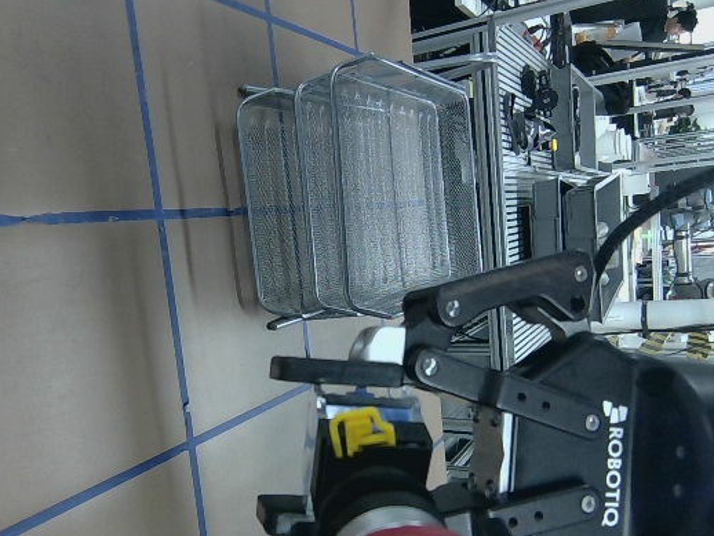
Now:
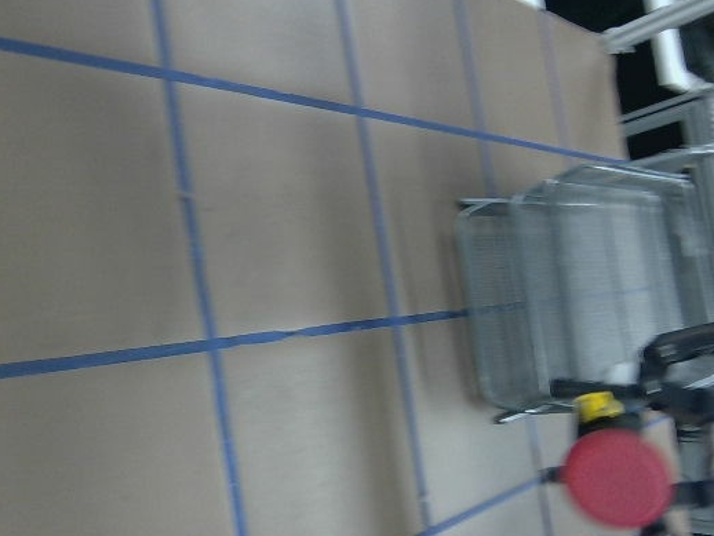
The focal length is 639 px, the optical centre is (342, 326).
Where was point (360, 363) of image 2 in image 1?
[114, 259]
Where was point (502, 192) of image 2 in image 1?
[286, 82]
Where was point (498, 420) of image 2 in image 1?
[271, 326]
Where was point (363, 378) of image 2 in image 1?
[117, 277]
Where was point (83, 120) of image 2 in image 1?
out of view
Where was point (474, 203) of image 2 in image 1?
[256, 91]
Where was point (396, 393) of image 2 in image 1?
[158, 295]
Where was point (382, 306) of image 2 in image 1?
[144, 196]
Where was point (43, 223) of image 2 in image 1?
out of view
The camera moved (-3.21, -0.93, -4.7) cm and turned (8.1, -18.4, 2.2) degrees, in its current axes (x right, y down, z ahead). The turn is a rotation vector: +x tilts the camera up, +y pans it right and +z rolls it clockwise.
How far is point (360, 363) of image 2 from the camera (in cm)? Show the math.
Same point in image 1: (114, 259)
Lens distortion: small
With the camera's turn undone = (114, 259) rotated by (-8.1, 18.4, -2.2) degrees = (328, 356)
Parallax in x = 328 − 360 = -32 px
Pixels from centre = 328 − 342 = -14 px
Depth = (focal length × move right − pixels from centre × move ahead) / parallax = (639 × (-3.21) − (-14) × (-4.7)) / (-32) = (-2051.19 − 65.8) / (-32) = -2116.99 / (-32) = 66.2 cm
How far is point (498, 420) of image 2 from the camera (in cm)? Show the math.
Same point in image 1: (271, 326)
Lens distortion: small
With the camera's turn undone = (271, 326) rotated by (-8.1, 18.4, -2.2) degrees = (481, 417)
Parallax in x = 481 − 498 = -17 px
Pixels from centre = 481 − 342 = 139 px
Depth = (focal length × move right − pixels from centre × move ahead) / parallax = (639 × (-3.21) − 139 × (-4.7)) / (-17) = (-2051.19 − (-653.3)) / (-17) = -1397.89 / (-17) = 82.2 cm
